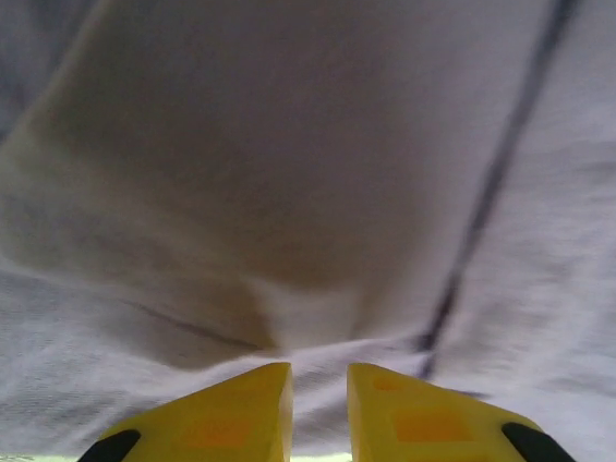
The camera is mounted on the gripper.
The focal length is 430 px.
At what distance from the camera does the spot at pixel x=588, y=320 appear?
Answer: It's 11.5cm away.
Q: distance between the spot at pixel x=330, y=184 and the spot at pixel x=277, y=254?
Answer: Roughly 1.7cm in a straight line.
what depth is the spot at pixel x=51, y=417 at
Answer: Roughly 12.1cm from the viewpoint.
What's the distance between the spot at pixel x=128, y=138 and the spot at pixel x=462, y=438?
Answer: 7.1cm or so.
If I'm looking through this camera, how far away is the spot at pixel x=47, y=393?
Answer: 11.4cm, roughly.
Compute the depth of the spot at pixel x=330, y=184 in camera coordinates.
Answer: I'd estimate 7.9cm.
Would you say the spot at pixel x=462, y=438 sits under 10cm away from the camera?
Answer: Yes.
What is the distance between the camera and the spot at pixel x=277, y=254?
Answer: Close to 8.3cm.
